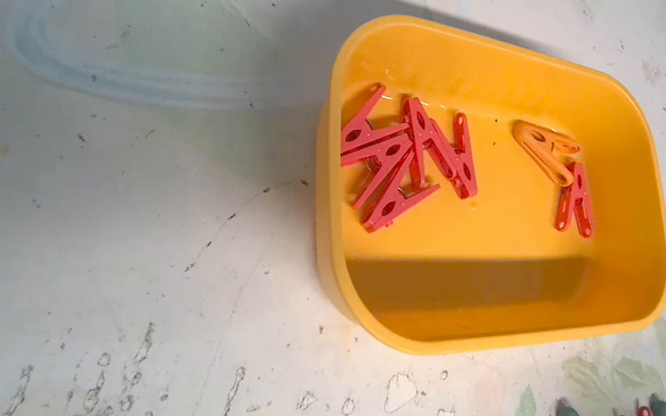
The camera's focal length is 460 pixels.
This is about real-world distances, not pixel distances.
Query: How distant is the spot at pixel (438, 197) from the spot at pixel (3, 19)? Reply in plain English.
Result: About 23.8 centimeters.
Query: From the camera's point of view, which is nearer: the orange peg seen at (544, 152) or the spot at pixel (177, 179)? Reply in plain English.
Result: The spot at pixel (177, 179), I think.
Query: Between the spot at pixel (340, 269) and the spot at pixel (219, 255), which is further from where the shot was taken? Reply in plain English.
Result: The spot at pixel (219, 255) is the farther one.
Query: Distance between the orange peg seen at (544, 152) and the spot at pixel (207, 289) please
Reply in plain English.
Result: Somewhere around 24.3 centimeters.
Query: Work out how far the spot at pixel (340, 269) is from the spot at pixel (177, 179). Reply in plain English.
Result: Around 10.4 centimeters, point to point.
